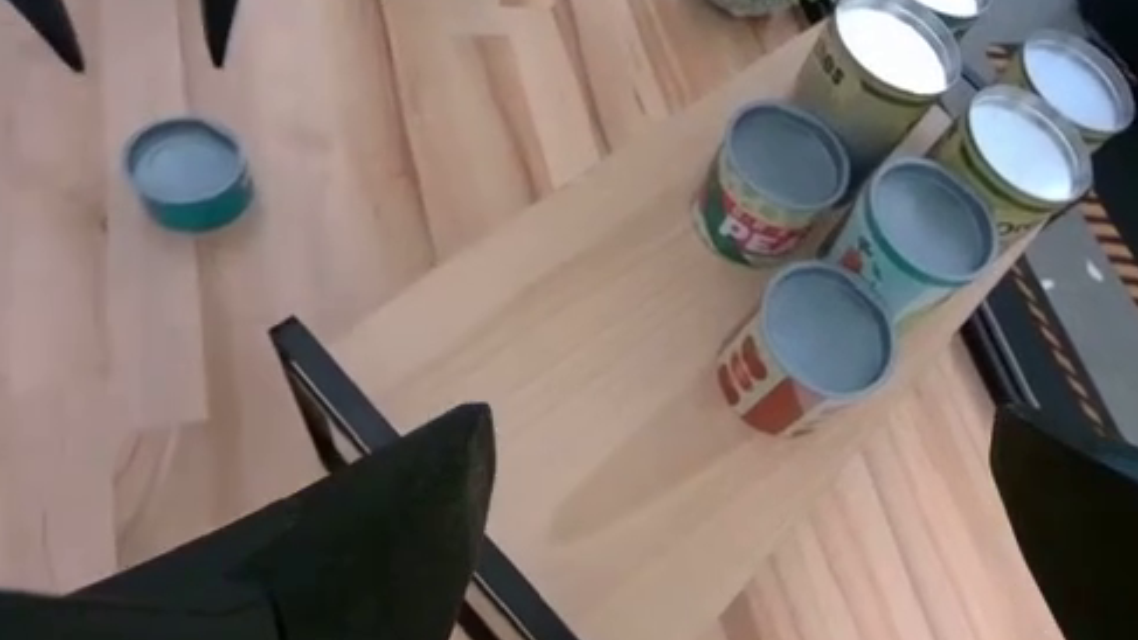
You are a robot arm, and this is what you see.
how long the tomato-labelled can near (807, 358) in real life
Options: 8.3 centimetres | 19.1 centimetres | 28.9 centimetres | 12.6 centimetres
-> 8.3 centimetres
Out of the tomato-labelled can near (807, 358) and the teal-sided can near (183, 155), which is closer in?
Options: the teal-sided can | the tomato-labelled can
-> the tomato-labelled can
Find the true width of the tomato-labelled can near (807, 358).
Options: 1.4 centimetres | 2.8 centimetres | 5.6 centimetres
-> 5.6 centimetres
